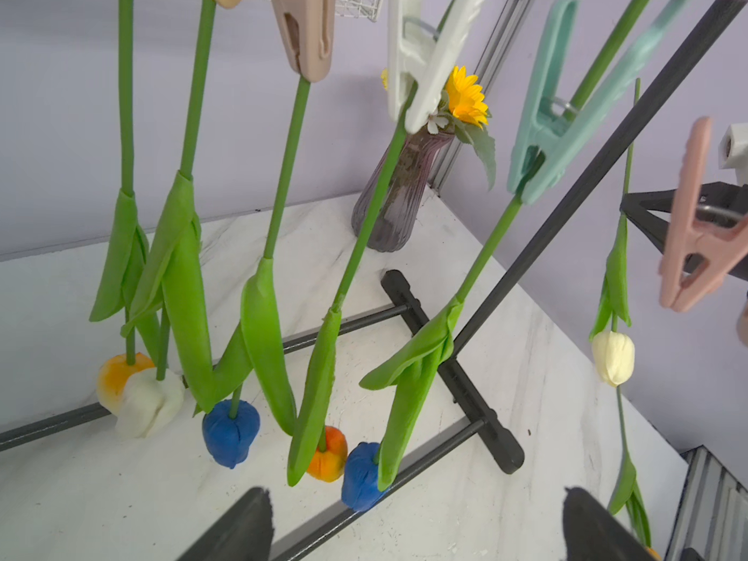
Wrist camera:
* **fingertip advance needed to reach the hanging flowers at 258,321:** 12.5 centimeters
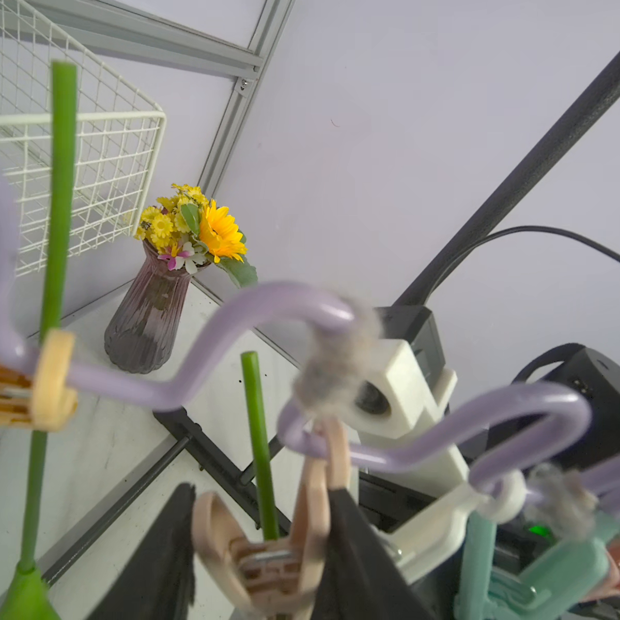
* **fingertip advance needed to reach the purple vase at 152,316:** 36.7 centimeters
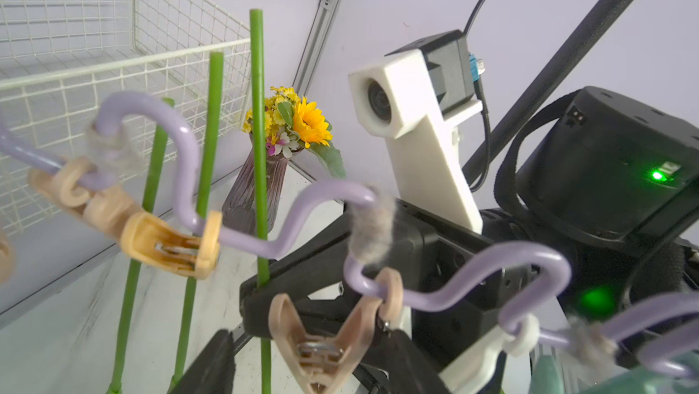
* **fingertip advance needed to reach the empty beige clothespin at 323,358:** 1.0 centimeters
